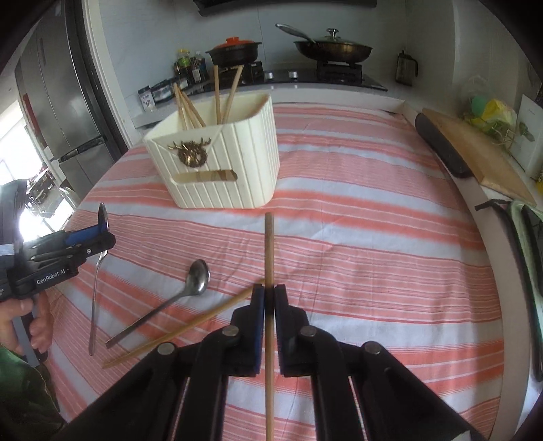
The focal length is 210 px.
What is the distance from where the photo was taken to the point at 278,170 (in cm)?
32.4

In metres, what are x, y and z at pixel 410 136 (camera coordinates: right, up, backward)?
(0.357, 0.246, -0.389)

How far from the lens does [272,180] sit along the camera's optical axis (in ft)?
0.929

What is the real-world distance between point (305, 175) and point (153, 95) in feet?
2.772

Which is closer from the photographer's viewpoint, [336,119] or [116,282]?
[116,282]

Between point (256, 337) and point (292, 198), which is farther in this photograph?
point (292, 198)

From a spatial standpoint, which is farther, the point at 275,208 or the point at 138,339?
the point at 275,208

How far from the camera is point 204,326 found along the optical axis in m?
0.191

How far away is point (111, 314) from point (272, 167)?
0.298 metres

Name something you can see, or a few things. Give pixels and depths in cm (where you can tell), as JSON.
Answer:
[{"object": "cream utensil holder", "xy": [217, 170], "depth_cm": 23.8}, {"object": "wooden chopstick", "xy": [269, 244], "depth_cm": 13.7}, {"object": "small spoon", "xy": [199, 276], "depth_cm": 21.3}, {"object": "fridge", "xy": [58, 102]}, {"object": "cutting board", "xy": [475, 153]}, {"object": "table", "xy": [373, 237], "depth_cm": 22.9}]

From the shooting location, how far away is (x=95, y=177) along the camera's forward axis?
36.37 inches

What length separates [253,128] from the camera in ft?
0.652

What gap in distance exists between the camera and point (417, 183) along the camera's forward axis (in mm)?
280

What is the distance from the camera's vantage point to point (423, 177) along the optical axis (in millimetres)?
291

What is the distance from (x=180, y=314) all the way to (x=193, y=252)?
81 mm

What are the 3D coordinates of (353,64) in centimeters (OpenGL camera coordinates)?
(33.3, 66.5, -55.9)

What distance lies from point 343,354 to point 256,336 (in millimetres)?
33

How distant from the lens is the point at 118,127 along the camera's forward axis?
2.062ft
